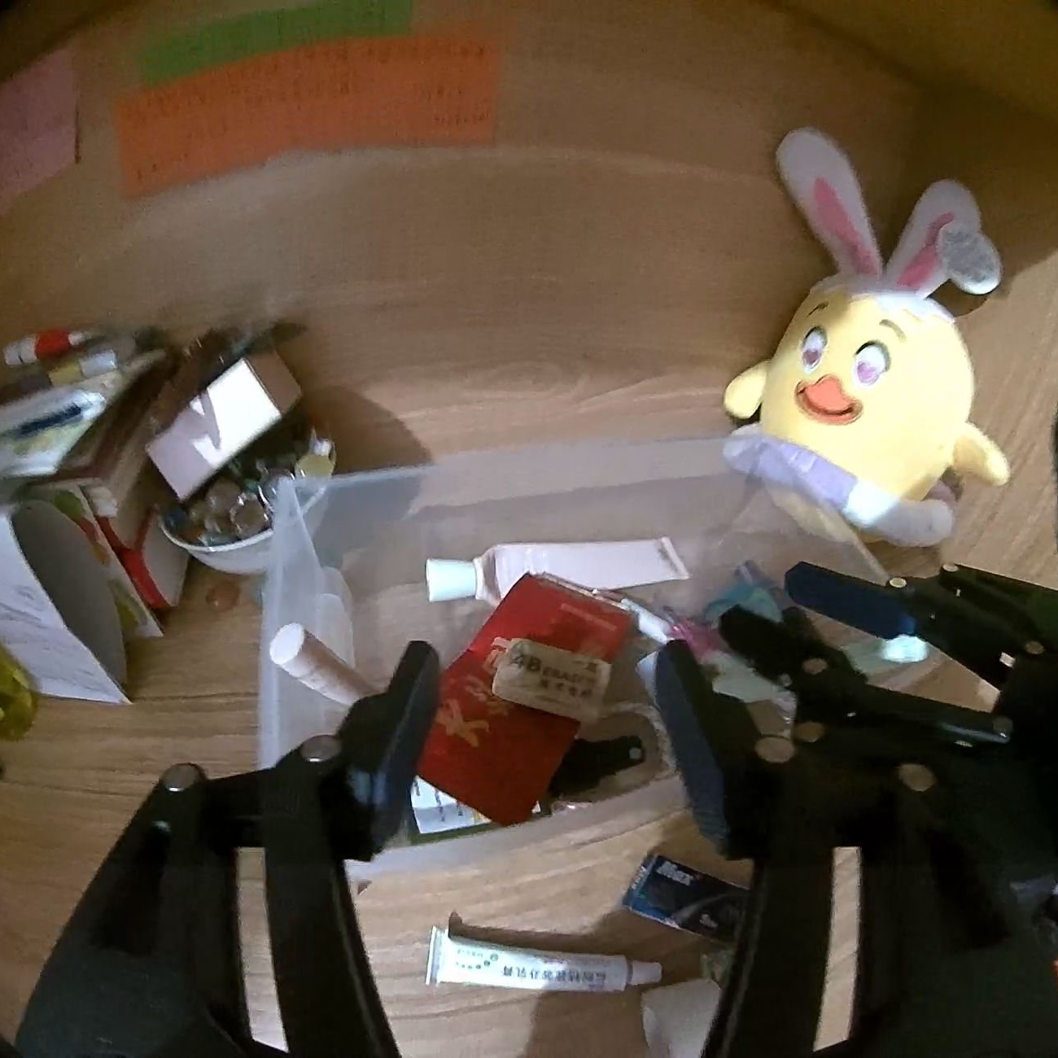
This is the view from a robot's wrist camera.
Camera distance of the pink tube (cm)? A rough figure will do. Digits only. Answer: 27
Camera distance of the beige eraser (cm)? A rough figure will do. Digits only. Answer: 18
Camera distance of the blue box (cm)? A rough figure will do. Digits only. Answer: 15
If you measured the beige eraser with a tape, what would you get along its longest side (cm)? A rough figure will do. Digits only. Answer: 4
